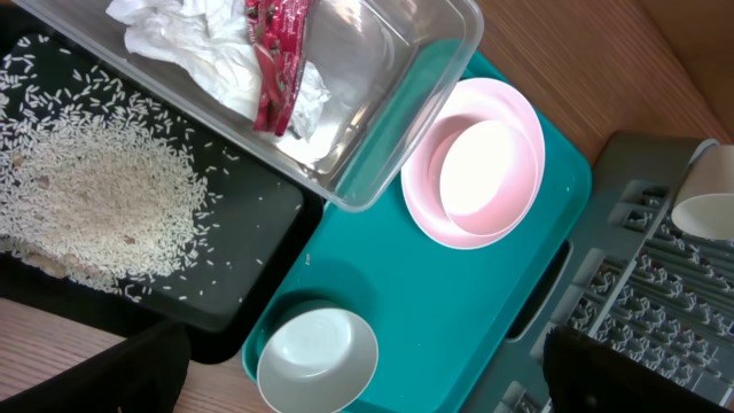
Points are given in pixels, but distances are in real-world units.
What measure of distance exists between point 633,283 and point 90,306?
674 mm

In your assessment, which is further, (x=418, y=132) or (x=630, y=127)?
(x=630, y=127)

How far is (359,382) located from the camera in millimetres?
391

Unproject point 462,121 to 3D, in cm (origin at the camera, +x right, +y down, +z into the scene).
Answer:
(10.1, -9.4, 40.2)

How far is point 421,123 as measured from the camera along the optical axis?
0.29 m

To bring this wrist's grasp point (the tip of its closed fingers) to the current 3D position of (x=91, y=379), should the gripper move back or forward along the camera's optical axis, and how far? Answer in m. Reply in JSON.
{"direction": "back", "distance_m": 0.032}

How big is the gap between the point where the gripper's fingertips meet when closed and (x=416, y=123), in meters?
0.22

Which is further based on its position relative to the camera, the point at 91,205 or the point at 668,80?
the point at 668,80

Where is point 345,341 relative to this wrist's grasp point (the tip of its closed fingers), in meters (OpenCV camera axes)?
(-0.025, 0.114, 0.316)

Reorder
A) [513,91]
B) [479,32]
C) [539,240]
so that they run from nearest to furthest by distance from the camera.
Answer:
1. [479,32]
2. [513,91]
3. [539,240]

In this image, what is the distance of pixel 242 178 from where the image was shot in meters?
0.35

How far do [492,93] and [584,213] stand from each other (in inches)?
8.39

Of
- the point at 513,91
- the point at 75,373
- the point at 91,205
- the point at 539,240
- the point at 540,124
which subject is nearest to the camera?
the point at 75,373

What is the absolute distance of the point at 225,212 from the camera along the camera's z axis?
13.66 inches

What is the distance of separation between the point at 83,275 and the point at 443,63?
35.3 cm

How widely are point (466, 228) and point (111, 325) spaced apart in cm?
36.4

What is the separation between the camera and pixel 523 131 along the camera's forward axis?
0.43 meters

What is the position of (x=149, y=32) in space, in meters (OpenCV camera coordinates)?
(-0.158, -0.126, 0.265)

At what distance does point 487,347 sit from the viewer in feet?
1.61

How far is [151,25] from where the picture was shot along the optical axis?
0.875ft

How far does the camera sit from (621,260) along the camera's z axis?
422 millimetres

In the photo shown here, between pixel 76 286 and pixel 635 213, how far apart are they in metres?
0.58

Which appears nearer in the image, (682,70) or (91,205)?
(91,205)

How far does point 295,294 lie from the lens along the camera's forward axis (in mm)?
388

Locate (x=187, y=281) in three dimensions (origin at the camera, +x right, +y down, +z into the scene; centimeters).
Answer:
(-17.1, 6.9, 34.9)

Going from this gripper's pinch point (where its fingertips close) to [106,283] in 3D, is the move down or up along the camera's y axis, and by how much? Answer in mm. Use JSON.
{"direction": "down", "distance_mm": 33}

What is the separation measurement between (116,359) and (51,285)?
32.7 cm
